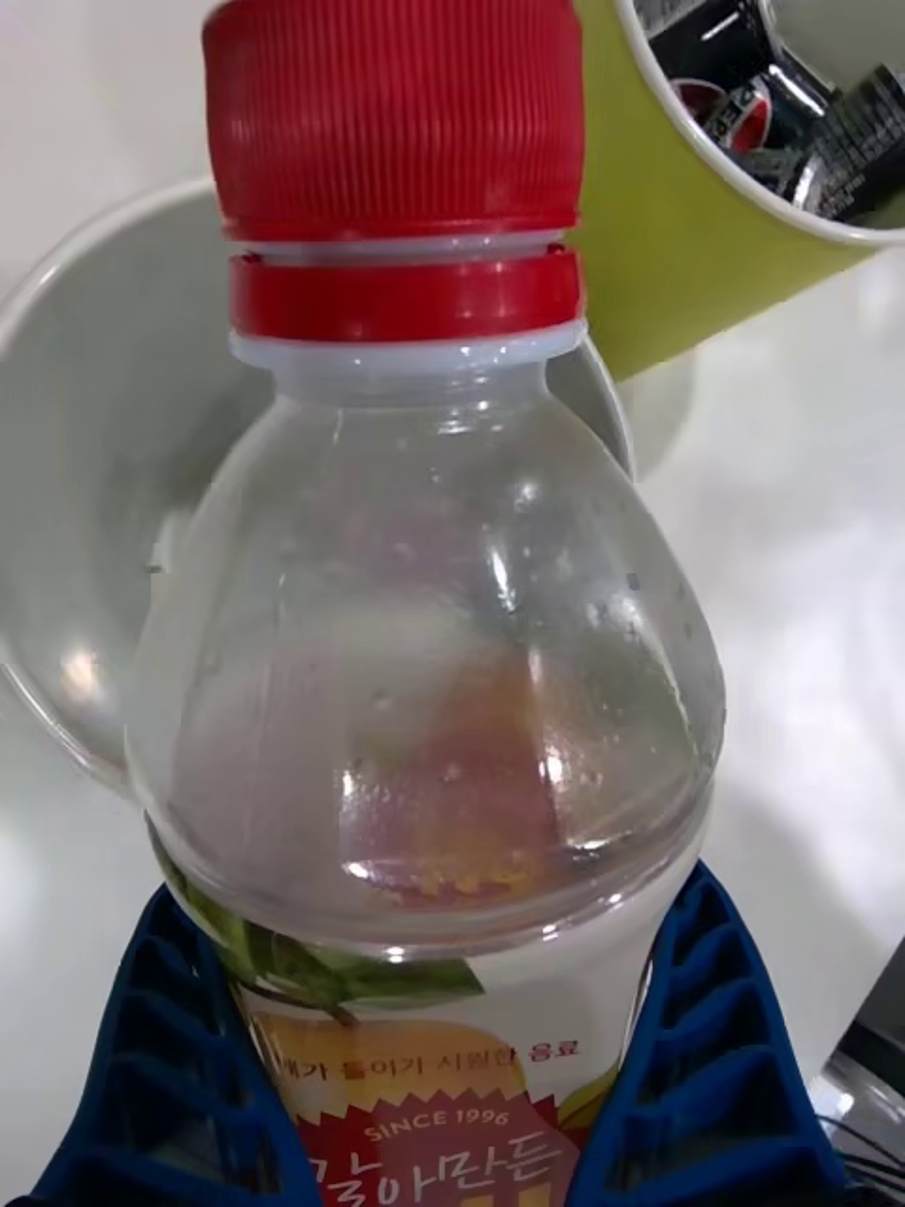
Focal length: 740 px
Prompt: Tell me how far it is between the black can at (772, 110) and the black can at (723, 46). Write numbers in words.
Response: Five centimetres.

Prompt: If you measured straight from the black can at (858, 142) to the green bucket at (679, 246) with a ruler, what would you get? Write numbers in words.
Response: Nine centimetres.

